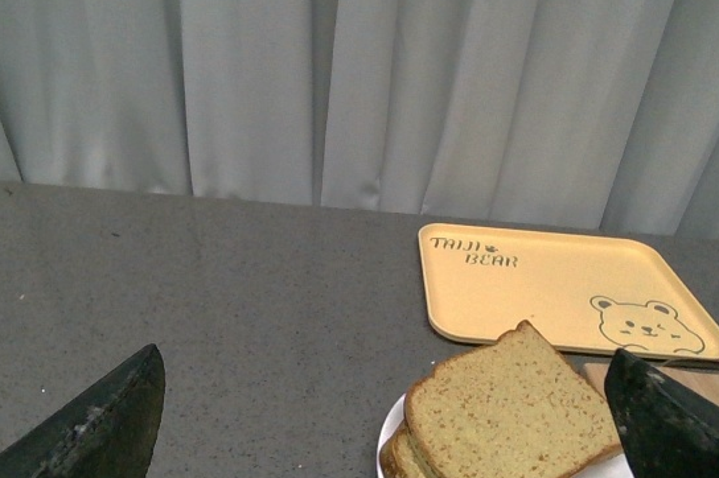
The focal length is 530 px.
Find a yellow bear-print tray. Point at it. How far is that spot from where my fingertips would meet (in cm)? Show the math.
Where the fingertips would meet: pixel (378, 379), depth ~ 10.2 cm
Yellow bear-print tray: pixel (595, 293), depth ~ 61.8 cm
Ahead = object depth - fingertip depth = 61.8 - 10.2 = 51.6 cm
Right of the fingertips ~ 30.0 cm
Down from the fingertips ~ 0.9 cm
Distance = sqrt(ahead**2 + right**2 + down**2) = sqrt(51.6**2 + 30.0**2 + 0.9**2) = 59.7 cm
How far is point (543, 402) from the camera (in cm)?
37.4
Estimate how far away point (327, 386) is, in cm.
46.8
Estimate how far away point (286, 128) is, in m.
0.697
